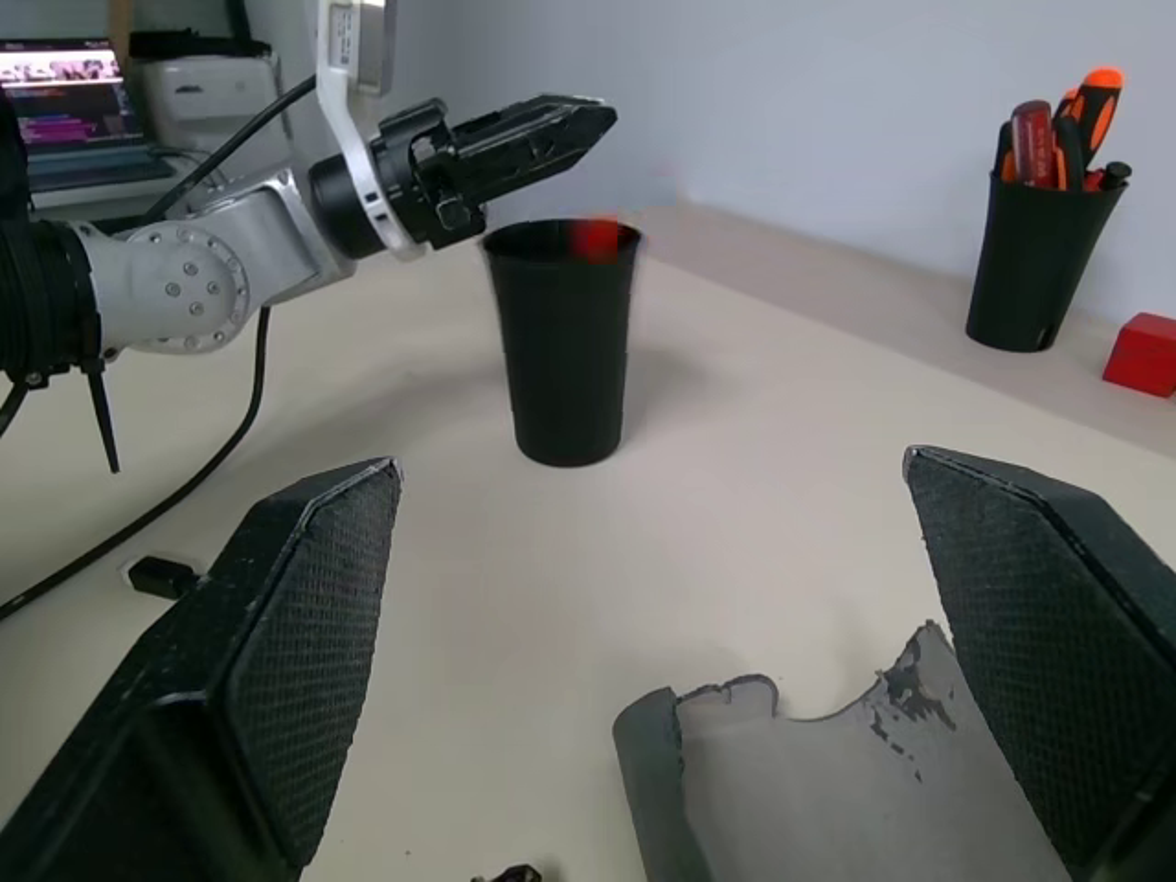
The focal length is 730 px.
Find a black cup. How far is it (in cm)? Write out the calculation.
Pixel: (557, 375)
Edges: (562, 221), (562, 465)
Size in the image = 465 - 221 = 244 px
True size: about 13.0 cm
Depth = focal length * true size / size in the image = 730 * 13.0 / 244 = 38.9 cm
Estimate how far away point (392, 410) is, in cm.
44.6
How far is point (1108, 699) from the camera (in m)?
0.06
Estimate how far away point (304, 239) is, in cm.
33.6
